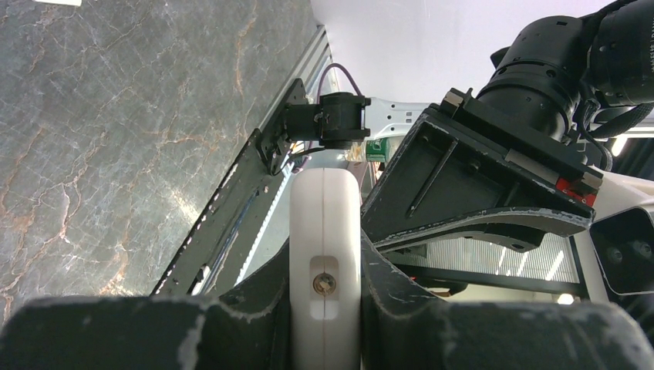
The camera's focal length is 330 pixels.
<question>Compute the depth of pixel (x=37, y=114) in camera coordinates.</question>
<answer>Approximately 0.231 m.</answer>
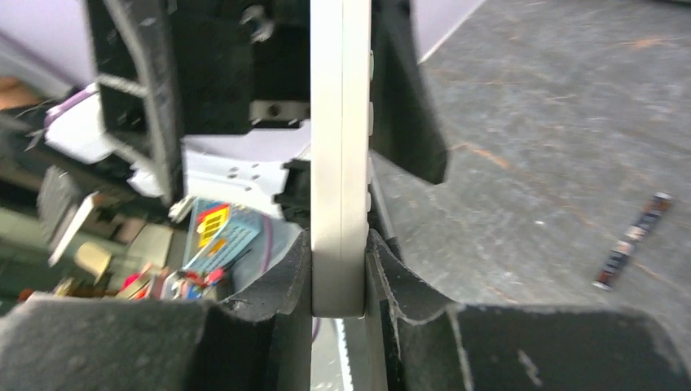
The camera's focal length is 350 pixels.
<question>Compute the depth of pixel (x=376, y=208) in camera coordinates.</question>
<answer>Approximately 0.533 m.</answer>
